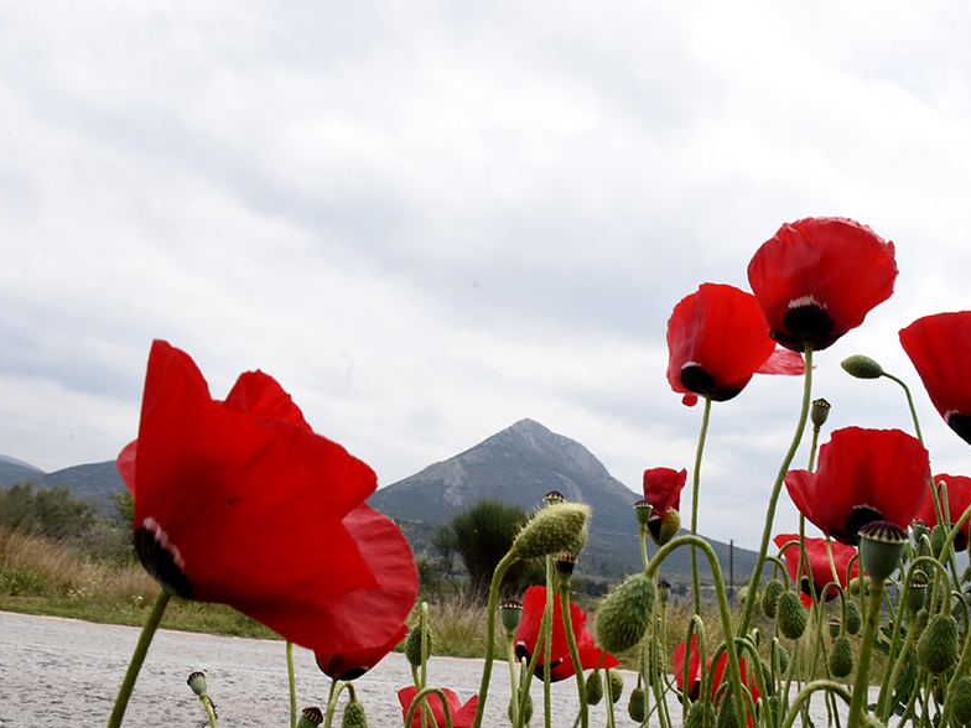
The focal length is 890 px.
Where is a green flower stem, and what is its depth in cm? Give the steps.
Location: (777, 485)
Opposite edges: (738, 635), (810, 341)
Apparent span = √((810 − 738)² + (635 − 341)²) = 303 px
Physical span ≈ 8.6 cm
Depth = focal length × physical span ÷ apparent span = 890 × 8.6 ÷ 303 = 25.3 cm
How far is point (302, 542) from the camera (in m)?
0.158
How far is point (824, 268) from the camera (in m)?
0.287
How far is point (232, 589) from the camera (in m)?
0.165
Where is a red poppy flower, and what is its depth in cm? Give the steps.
Location: (260, 511)
Opposite edges: (141, 403), (390, 633)
Apparent span = √((390 − 141)² + (633 − 403)²) = 339 px
Physical span ≈ 6.1 cm
Depth = focal length × physical span ÷ apparent span = 890 × 6.1 ÷ 339 = 16.0 cm
